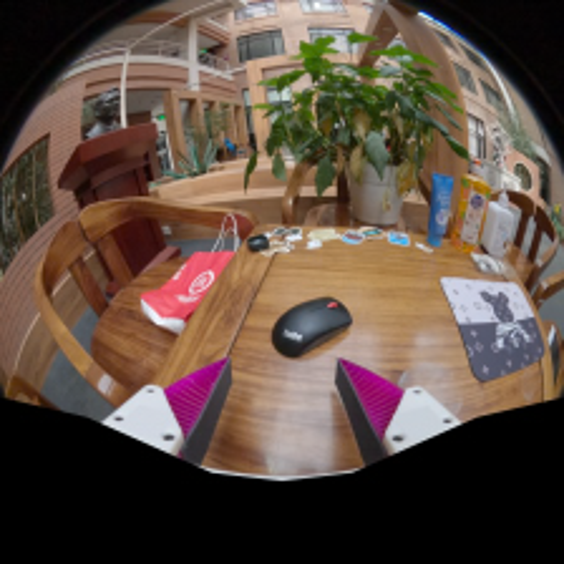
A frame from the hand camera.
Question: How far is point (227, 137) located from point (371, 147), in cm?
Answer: Just about 644.3 centimeters.

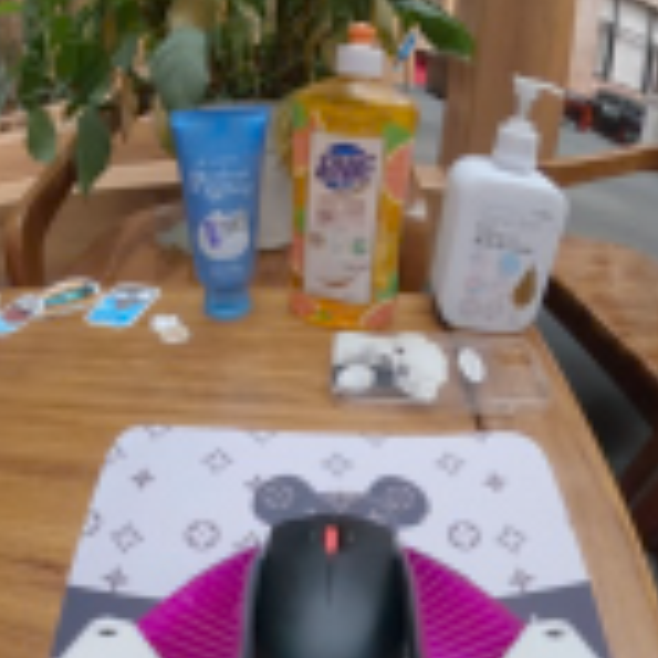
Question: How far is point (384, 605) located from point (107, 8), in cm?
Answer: Just about 83.2 centimeters.

